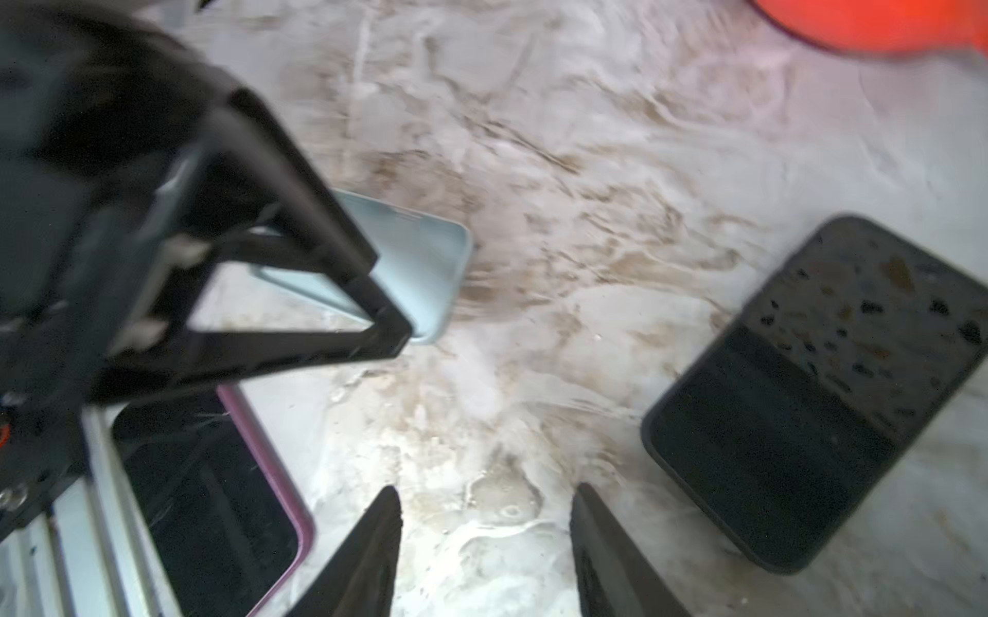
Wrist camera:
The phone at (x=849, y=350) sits 6.9 in from the gripper's fingertips.
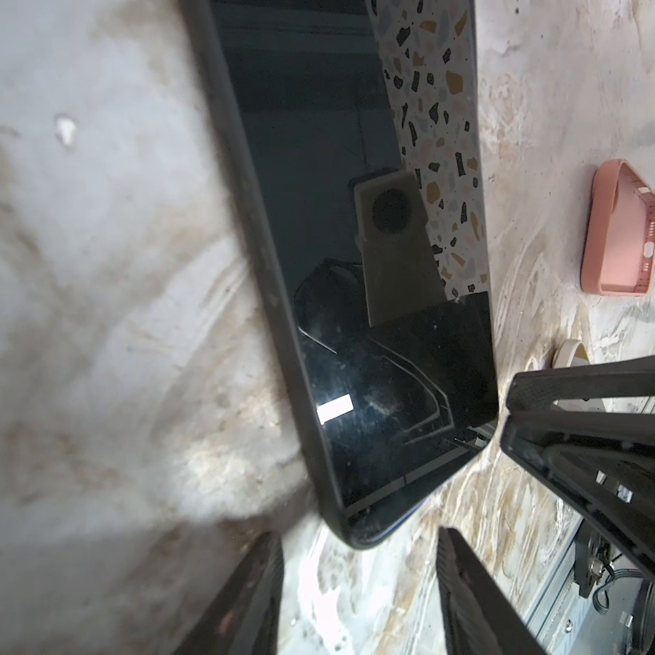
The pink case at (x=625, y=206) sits 11.6 in from the gripper's fingertips.
